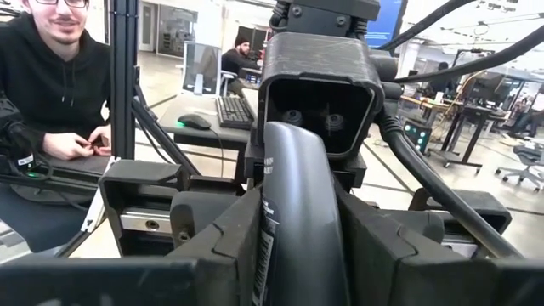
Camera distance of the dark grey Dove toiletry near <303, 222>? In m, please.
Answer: 0.077 metres
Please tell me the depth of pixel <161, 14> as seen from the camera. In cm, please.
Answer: 399.3 centimetres
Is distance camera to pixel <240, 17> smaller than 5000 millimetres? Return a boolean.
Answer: True
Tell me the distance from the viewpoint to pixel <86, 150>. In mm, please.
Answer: 633 millimetres
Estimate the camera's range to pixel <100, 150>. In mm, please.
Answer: 648 millimetres
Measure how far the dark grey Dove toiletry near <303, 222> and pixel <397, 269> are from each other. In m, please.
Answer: 0.026 metres
